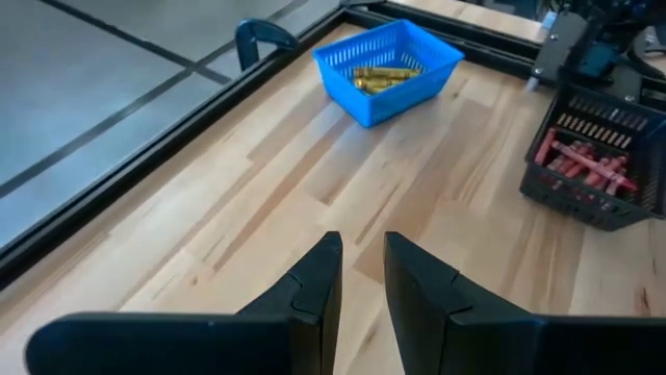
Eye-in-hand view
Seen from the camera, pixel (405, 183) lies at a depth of 356 millimeters.
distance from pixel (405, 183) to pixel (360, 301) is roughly 136 millimeters
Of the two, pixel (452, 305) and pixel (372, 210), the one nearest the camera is pixel (452, 305).
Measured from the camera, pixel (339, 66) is 435 millimeters away.
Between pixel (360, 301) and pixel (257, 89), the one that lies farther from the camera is pixel (257, 89).
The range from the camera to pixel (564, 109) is 390 millimeters.
